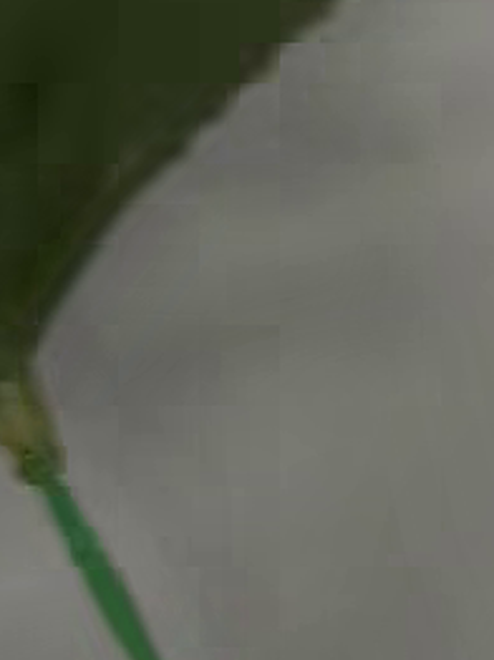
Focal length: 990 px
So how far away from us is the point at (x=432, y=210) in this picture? 0.192 m
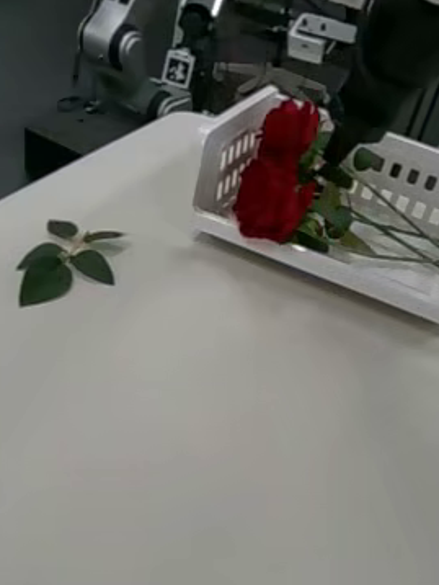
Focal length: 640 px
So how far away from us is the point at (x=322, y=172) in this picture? 0.782 m
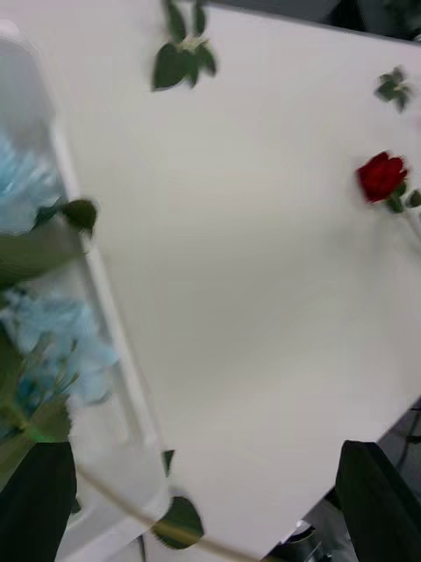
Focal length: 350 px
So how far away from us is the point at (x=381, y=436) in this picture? 0.550 m
